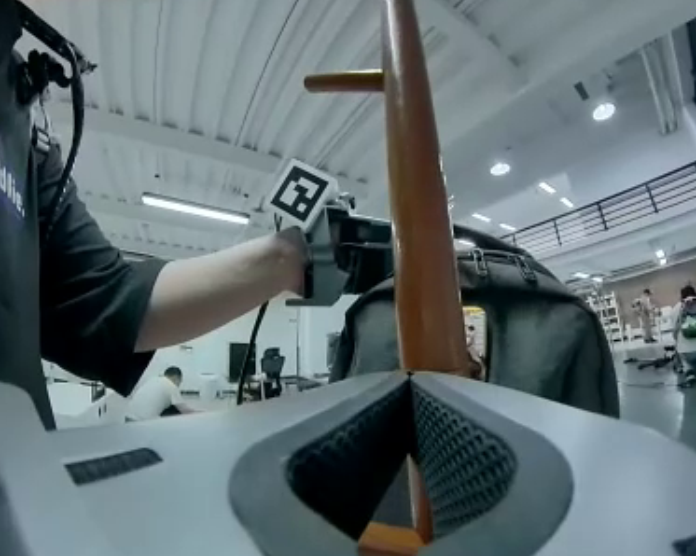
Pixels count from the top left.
Question: In this picture, how far from the camera is the spot at pixel x=465, y=133 in feet?
Answer: About 5.9 ft

Question: Can you measure the spot at pixel x=454, y=79 to the spot at pixel x=614, y=232 in feet?
Answer: About 16.3 ft

Question: What depth would a depth sensor at the camera report for the spot at pixel x=256, y=209 in feet?
Answer: About 10.9 ft

Question: how far between the spot at pixel x=256, y=209 and the spot at pixel x=465, y=133
Use feet.
Answer: About 8.2 ft

Question: Need depth of the spot at pixel x=635, y=64 from the camera. Use feet.
Answer: About 6.8 ft

